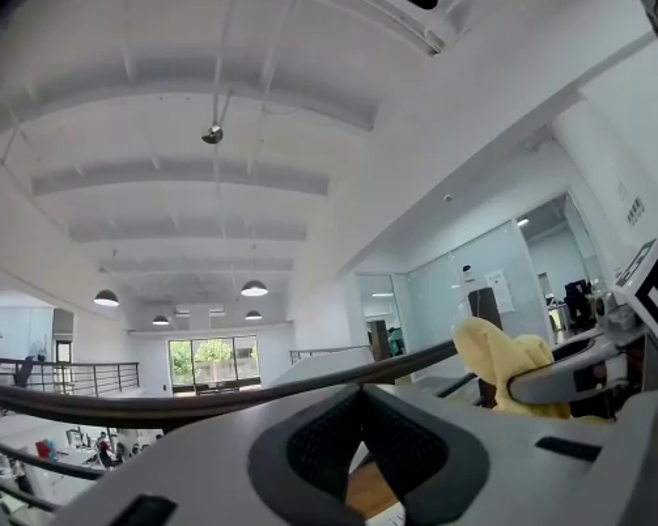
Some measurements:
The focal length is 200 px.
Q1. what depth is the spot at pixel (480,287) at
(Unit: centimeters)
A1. 257.8

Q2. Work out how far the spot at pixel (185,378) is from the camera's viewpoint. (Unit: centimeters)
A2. 497.1

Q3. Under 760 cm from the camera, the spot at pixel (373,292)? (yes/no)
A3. Yes.

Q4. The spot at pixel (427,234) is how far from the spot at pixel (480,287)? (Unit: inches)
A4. 56.6

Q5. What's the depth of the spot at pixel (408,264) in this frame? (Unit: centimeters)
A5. 400.5

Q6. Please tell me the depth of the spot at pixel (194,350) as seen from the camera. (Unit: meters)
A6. 5.170

